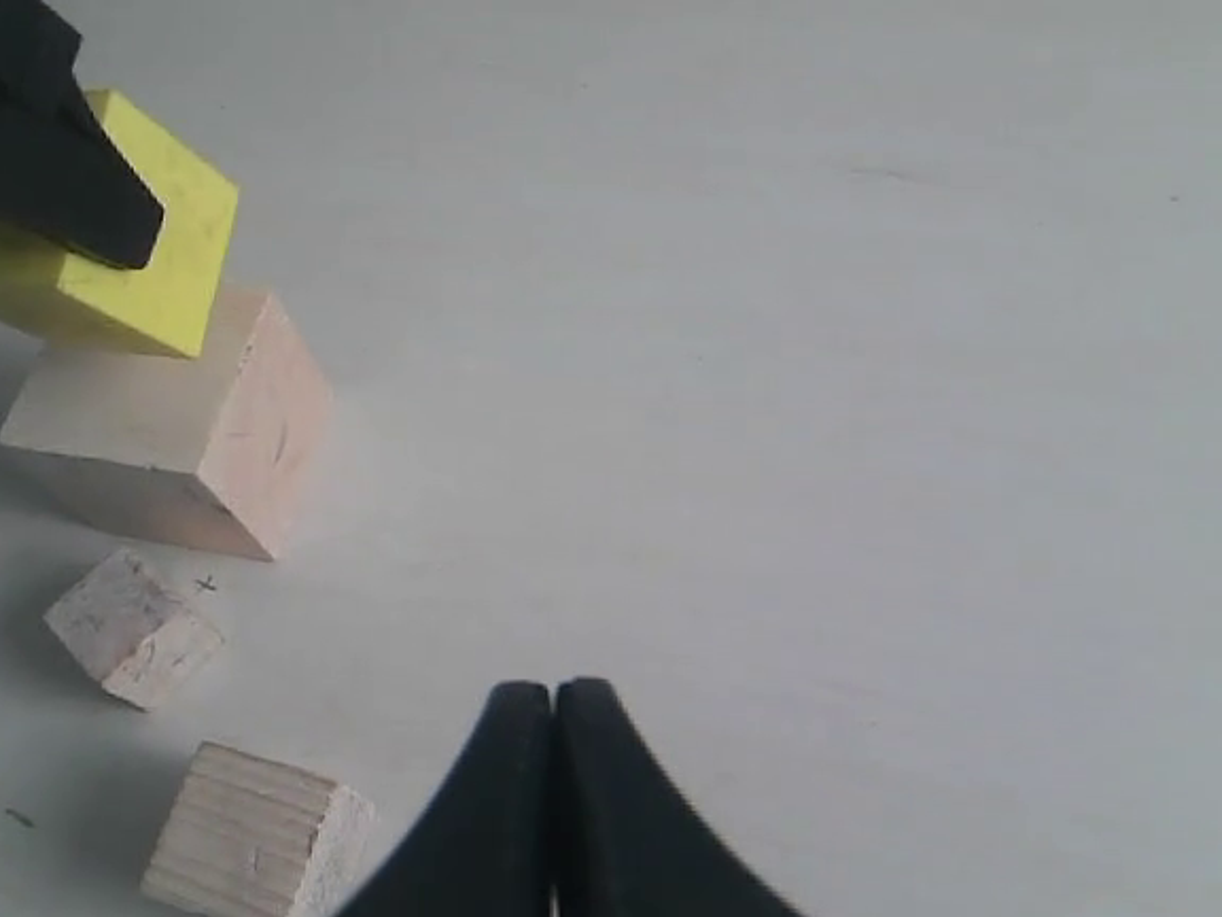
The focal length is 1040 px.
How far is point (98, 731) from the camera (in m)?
0.405
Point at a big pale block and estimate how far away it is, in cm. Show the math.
Pixel: (168, 451)
Opposite edges: (28, 381), (320, 436)
Size in the image = √((320 - 28)² + (436 - 381)²) = 297 px
Real size ≈ 11.1 cm
Depth = focal length × real size / size in the image = 1040 × 11.1 / 297 = 38.9 cm
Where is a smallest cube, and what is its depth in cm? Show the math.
Pixel: (134, 635)
Opposite edges: (81, 581), (182, 682)
Size in the image = √((182 - 81)² + (682 - 581)²) = 143 px
Real size ≈ 5.3 cm
Depth = focal length × real size / size in the image = 1040 × 5.3 / 143 = 38.5 cm
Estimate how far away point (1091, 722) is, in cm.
36.3
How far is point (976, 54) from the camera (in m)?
0.508
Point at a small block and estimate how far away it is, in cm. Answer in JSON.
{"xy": [262, 843], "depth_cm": 33.0}
